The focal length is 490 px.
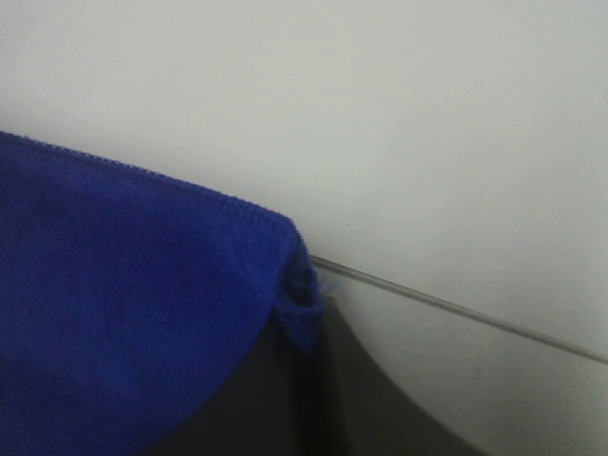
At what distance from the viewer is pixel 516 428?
0.17 m

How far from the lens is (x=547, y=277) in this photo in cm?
18.8

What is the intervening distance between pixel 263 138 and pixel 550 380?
0.14 m

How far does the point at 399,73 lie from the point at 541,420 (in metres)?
0.15

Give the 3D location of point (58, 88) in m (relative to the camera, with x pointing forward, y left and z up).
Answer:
(0.220, 0.110, 0.062)

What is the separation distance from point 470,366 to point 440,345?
0.038 ft

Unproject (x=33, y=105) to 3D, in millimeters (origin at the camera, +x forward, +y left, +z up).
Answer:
(215, 118, 53)

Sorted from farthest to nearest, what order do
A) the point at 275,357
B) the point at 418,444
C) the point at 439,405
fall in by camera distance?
the point at 439,405 → the point at 275,357 → the point at 418,444

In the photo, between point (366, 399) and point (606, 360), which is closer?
point (366, 399)

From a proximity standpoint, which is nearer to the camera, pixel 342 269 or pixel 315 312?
pixel 315 312

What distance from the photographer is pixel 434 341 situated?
17.7 centimetres

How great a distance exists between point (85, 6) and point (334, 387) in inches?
9.31

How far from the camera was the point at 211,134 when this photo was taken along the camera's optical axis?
0.700 ft

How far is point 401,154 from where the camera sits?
213 millimetres

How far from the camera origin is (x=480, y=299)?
184 millimetres

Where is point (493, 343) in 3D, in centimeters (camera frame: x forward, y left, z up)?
(17.7, -6.6, -4.0)

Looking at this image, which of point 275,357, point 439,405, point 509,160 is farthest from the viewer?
point 509,160

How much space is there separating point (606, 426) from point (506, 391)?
0.03m

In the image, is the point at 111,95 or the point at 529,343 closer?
the point at 529,343

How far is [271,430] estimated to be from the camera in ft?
0.22

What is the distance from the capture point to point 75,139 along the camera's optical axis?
8.19 inches

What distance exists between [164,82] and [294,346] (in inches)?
6.58

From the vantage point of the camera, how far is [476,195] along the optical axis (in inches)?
8.05
